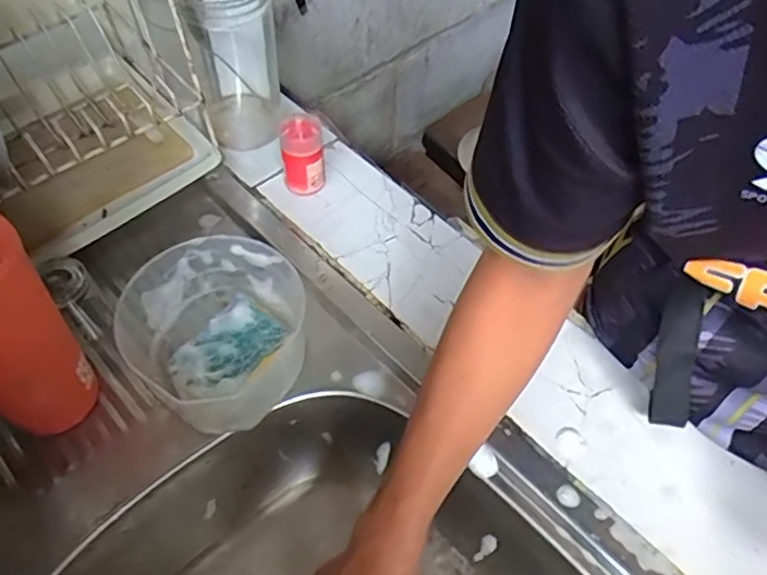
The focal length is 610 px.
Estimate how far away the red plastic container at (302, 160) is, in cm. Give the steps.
Opposite edges: (298, 114), (307, 195)
Real size: about 8.1 cm
Apparent size = sqrt((307 - 298)^2 + (195 - 114)^2) = 81 px
Distance = focal length * real size / apparent size = 610 * 8.1 / 81 = 61.0 cm
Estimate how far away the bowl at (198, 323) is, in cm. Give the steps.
Opposite edges: (210, 235), (210, 434)
Real size: about 16.4 cm
Apparent size = 434 - 235 = 199 px
Distance = focal length * real size / apparent size = 610 * 16.4 / 199 = 50.3 cm
